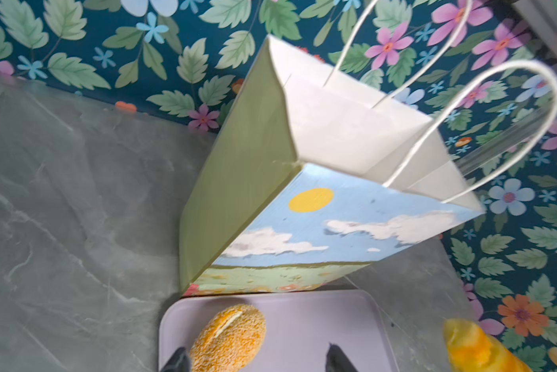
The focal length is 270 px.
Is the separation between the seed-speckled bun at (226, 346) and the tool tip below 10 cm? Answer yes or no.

No

